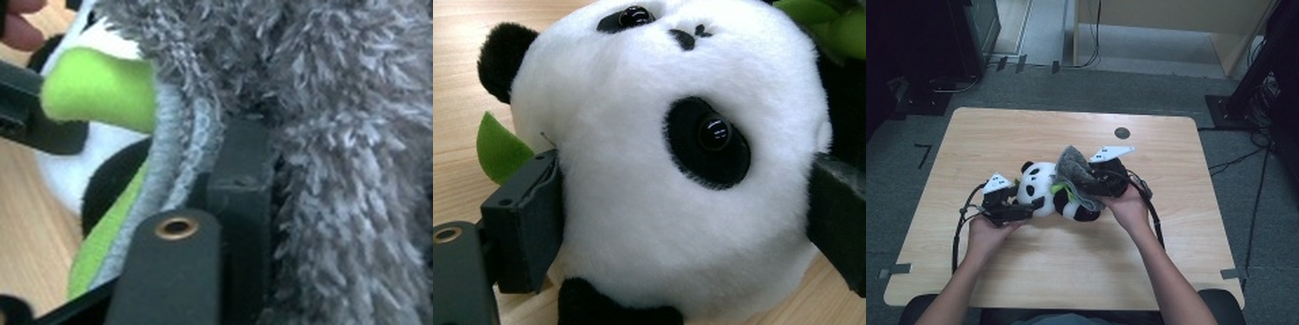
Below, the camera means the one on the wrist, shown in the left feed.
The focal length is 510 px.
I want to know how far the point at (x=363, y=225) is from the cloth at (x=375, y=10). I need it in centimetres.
3.7 cm.
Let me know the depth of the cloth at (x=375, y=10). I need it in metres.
0.082 m.
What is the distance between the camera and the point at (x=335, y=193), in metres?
0.075 m.
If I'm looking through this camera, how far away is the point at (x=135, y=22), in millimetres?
95 mm.
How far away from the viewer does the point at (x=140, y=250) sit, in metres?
0.065 m.
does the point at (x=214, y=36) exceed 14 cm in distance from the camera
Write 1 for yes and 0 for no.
0
